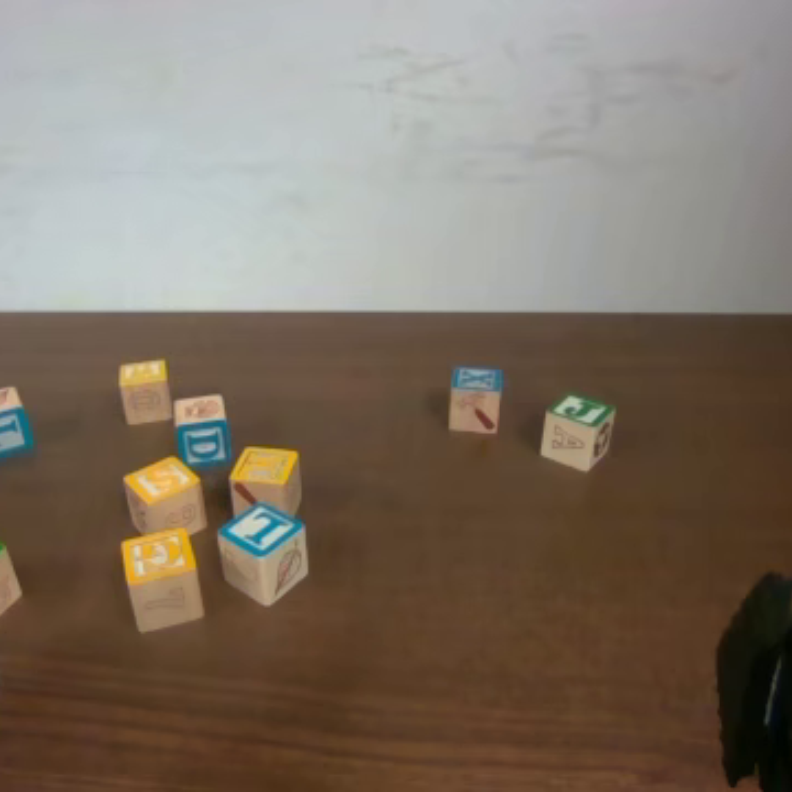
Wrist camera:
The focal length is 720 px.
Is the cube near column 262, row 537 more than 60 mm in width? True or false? False
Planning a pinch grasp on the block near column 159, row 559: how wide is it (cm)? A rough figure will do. Approximately 3 cm
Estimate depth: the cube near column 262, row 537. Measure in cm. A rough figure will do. Approximately 33 cm
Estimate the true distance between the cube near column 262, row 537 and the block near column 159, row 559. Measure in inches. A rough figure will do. Approximately 2 in
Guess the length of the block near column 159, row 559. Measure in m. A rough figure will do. Approximately 0.04 m
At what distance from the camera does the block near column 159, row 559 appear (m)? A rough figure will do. Approximately 0.32 m
